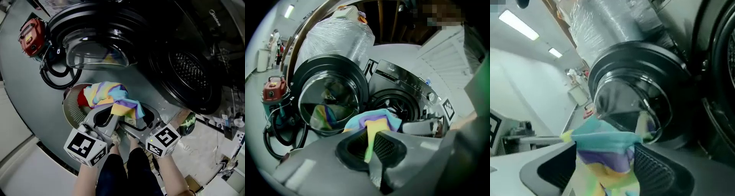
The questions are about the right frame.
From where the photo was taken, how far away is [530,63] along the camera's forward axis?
2027 mm

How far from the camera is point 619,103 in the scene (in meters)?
0.349

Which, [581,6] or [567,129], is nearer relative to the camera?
[581,6]

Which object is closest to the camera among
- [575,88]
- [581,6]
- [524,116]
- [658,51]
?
[658,51]

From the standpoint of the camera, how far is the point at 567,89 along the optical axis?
3.664 metres

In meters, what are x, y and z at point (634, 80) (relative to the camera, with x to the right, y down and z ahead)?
(0.068, -0.053, 0.297)

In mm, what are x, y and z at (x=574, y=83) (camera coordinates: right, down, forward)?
(-1409, -550, 3498)

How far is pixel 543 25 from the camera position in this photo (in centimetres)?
188.8

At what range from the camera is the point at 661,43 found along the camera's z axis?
0.407 m

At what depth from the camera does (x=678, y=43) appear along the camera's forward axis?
256 millimetres

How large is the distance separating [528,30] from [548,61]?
7.649ft

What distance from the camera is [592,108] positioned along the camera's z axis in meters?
0.875

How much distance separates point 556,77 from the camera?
3.385m

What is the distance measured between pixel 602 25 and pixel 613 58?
0.749ft

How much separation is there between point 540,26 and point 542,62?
1.320 m

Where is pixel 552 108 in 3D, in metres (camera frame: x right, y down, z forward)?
(-1.350, 0.249, 2.020)

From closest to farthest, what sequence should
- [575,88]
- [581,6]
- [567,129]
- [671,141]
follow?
1. [581,6]
2. [671,141]
3. [567,129]
4. [575,88]

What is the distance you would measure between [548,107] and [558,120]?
1.181ft

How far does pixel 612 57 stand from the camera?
32.5 cm

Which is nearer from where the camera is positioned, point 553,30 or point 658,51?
point 658,51

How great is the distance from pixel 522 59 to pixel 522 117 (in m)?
1.624

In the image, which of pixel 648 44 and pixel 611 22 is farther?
pixel 611 22

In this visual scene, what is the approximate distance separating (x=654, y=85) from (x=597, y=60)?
22.5cm
